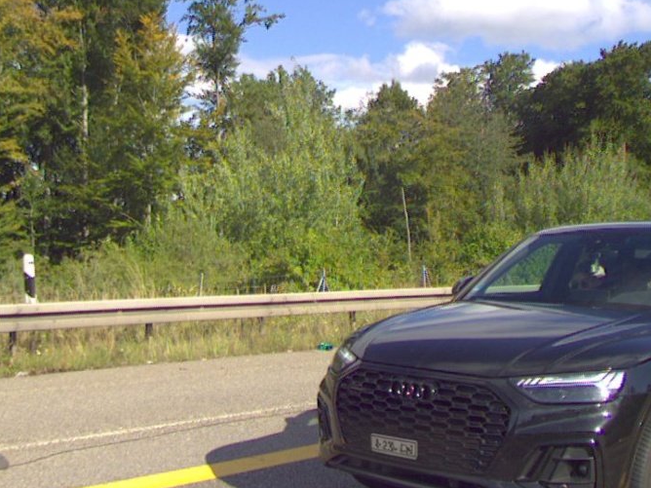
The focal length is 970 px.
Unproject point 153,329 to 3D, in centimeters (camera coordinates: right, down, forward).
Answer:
(-225, 107, 1247)

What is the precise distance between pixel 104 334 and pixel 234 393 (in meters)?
3.34

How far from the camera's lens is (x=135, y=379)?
394 inches

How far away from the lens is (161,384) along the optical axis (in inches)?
383

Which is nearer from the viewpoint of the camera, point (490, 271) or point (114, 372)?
point (490, 271)

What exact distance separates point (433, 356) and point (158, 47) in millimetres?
47820

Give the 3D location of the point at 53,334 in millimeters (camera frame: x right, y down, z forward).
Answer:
(-3353, 1077, 11600)

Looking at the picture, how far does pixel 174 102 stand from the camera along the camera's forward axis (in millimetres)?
48754

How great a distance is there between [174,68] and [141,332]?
3988cm

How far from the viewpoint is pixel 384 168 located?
63.7 m

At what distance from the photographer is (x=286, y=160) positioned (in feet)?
125

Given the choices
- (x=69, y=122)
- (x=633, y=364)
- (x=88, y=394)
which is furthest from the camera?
(x=69, y=122)

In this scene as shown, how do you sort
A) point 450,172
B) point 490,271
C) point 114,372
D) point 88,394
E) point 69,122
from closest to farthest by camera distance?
point 490,271, point 88,394, point 114,372, point 69,122, point 450,172

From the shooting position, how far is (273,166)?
38.2 m

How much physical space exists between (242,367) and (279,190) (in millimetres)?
26709

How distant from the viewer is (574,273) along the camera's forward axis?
7231 mm

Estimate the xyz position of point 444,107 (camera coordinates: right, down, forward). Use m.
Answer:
(9.47, -10.73, 80.65)

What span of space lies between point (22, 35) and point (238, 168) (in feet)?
43.4

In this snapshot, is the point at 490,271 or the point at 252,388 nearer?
the point at 490,271

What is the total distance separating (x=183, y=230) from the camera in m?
31.5

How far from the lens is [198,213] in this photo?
3596 cm

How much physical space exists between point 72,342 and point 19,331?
67 centimetres

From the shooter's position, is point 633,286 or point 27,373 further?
point 27,373
